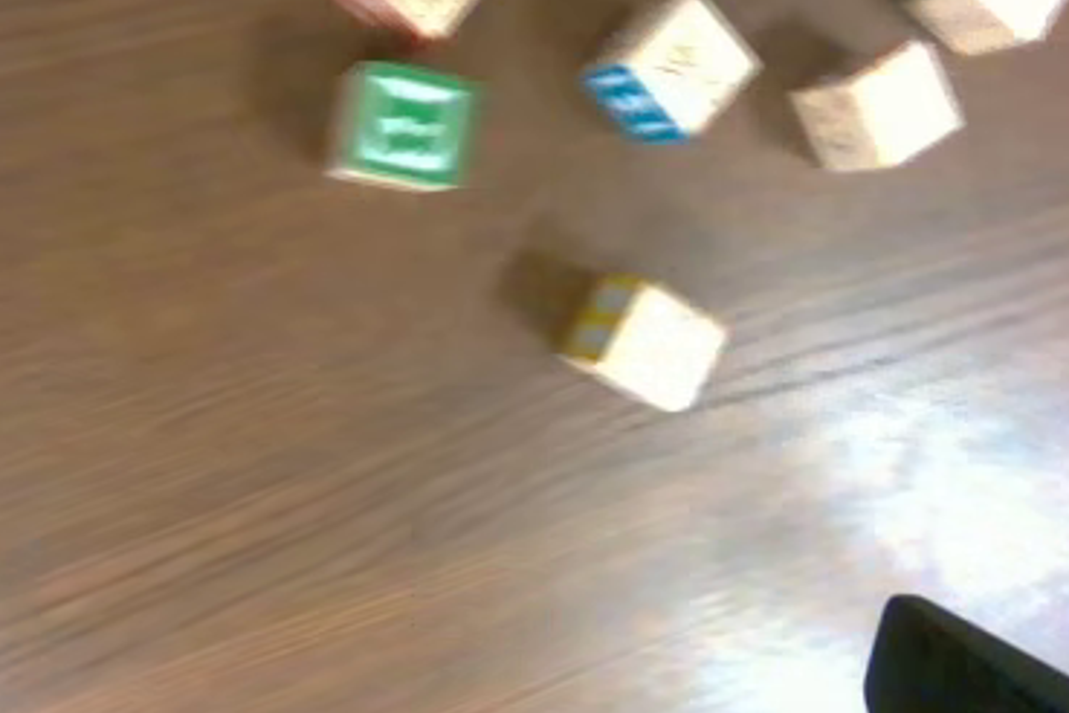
* **the green-edged block at (407, 105) breadth:** 3.6 centimetres.
* **depth reading for the green-edged block at (407, 105):** 25.2 centimetres.
